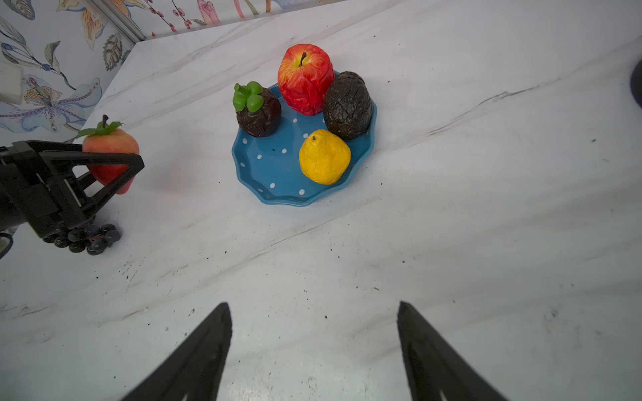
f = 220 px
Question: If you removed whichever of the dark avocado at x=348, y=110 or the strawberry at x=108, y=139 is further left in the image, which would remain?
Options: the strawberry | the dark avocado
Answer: the dark avocado

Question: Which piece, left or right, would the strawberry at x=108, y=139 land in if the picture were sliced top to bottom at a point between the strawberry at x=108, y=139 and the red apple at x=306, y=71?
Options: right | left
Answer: left

